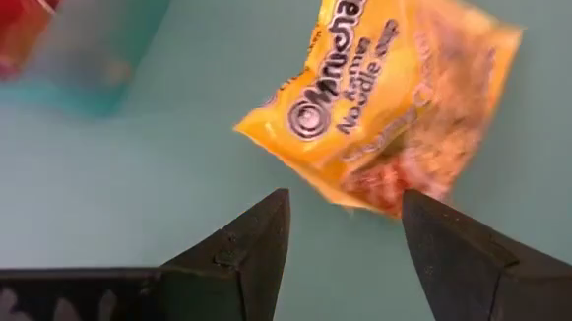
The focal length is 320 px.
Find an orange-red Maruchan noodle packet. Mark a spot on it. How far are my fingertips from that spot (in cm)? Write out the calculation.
Where the fingertips would meet: pixel (347, 202), depth ≈ 11.0 cm
Orange-red Maruchan noodle packet: pixel (372, 123), depth ≈ 14.0 cm
Ahead = object depth - fingertip depth = 14.0 - 11.0 = 3.0 cm
Right of the fingertips ≈ 1.4 cm
Down from the fingertips ≈ -2.9 cm
Straight-line distance = √(ahead² + right² + down²) = √(3.0² + 1.4² + (-2.9)²) = 4.4 cm
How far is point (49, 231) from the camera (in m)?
0.197
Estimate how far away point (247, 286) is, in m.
0.064
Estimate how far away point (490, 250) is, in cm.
6.3
